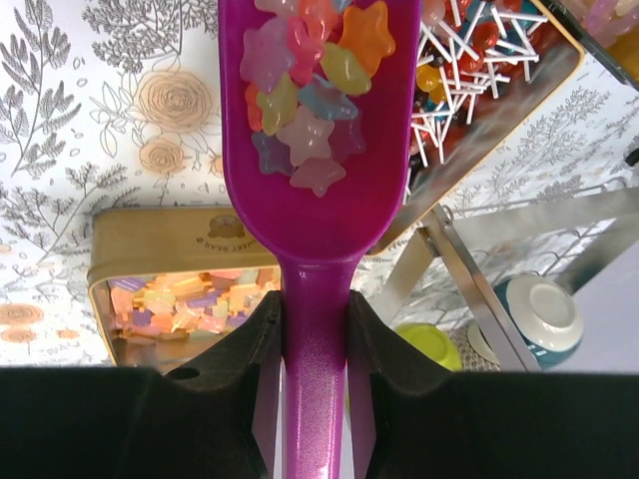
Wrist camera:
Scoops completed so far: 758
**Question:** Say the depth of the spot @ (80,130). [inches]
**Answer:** 8.6 inches

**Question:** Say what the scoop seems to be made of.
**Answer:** The scoop seems to be made of plastic.

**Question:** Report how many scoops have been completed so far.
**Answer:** 758 scoops have been completed so far.

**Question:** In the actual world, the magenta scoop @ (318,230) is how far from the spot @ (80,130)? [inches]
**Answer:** 7.0 inches

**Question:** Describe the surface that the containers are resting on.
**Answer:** White surface with a floral and leaf pattern

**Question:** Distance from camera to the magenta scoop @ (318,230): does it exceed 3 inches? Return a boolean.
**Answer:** true

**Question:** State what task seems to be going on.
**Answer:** Scooping candy

